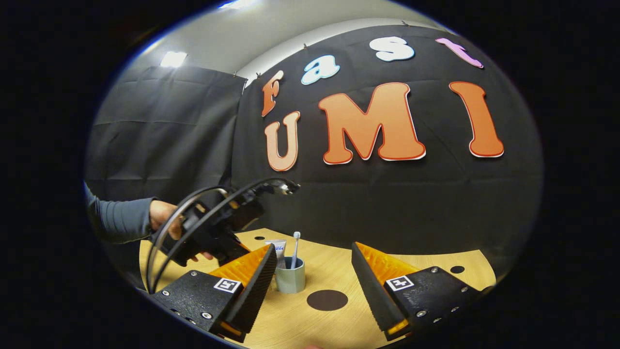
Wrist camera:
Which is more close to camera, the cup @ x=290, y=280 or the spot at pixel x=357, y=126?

The cup @ x=290, y=280.

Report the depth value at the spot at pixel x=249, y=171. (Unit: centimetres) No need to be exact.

About 97 centimeters.

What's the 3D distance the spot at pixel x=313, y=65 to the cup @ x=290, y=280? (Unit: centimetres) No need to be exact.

About 103 centimeters.

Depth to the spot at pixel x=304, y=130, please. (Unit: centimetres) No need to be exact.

About 66 centimeters.

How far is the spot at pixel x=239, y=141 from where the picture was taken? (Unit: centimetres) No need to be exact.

About 101 centimeters.

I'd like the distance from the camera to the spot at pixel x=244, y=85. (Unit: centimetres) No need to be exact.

About 109 centimeters.

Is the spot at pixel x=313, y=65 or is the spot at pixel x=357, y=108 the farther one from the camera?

The spot at pixel x=313, y=65.

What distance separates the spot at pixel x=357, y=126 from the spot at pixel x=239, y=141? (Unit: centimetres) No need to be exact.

About 86 centimeters.

